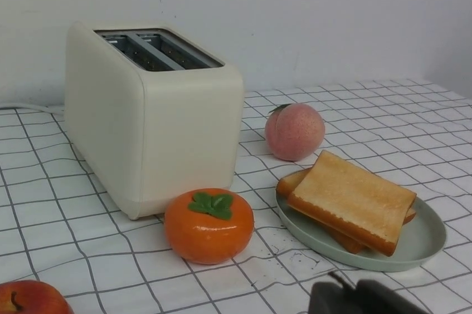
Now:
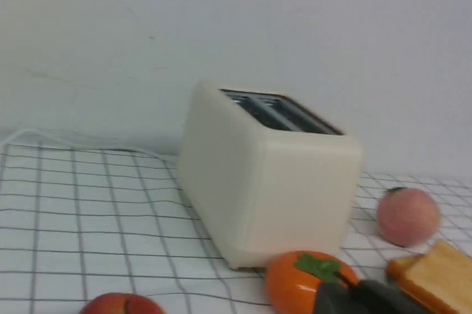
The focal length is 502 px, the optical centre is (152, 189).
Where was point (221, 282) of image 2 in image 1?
[122, 236]
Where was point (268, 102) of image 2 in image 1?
[148, 38]
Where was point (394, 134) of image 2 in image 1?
[276, 47]
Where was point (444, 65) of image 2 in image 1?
out of view
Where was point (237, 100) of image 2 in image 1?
[115, 40]
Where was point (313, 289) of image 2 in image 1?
[208, 229]
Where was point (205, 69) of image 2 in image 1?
[76, 7]
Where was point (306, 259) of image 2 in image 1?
[200, 198]
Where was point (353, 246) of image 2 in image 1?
[246, 170]
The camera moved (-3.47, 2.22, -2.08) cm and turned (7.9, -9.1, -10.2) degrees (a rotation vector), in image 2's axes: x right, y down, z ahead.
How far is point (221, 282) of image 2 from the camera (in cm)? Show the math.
Same point in image 1: (122, 236)
Lens distortion: small
With the camera's turn undone = (122, 236) rotated by (-7.9, 9.1, 10.2) degrees = (188, 308)
Shift in x = 188 − 221 = -33 px
Pixels from centre = 188 − 152 = 36 px
Depth = (focal length × move right − pixels from centre × move ahead) / shift = (502 × (-3.47) − 36 × (-2.08)) / (-33) = (-1741.94 − (-74.88)) / (-33) = -1667.06 / (-33) = 50.5 cm
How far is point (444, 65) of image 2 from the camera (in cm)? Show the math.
Same point in image 1: out of view, so can't triangulate
Depth by eye ≈ 84.0 cm
